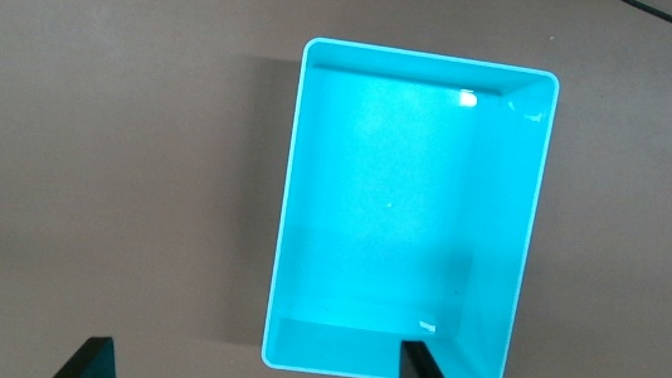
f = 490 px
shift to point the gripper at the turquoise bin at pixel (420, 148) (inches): right 6; up 2
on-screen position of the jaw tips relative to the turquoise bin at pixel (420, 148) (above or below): below
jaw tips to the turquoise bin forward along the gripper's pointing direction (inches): 16
